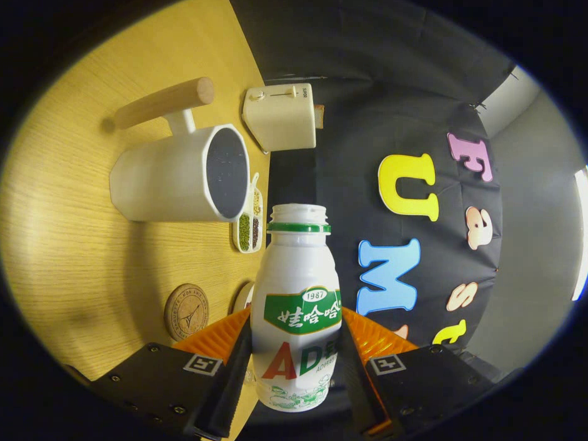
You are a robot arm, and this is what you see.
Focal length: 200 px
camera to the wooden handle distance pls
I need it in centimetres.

That's 7.0cm.

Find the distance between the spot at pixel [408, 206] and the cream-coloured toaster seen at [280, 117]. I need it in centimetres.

My estimate is 60.5cm.

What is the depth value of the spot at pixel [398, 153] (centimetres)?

I'd estimate 73.0cm.

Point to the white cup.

[175, 178]

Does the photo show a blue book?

No

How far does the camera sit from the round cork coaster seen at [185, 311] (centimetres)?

Somewhere near 17.4cm.

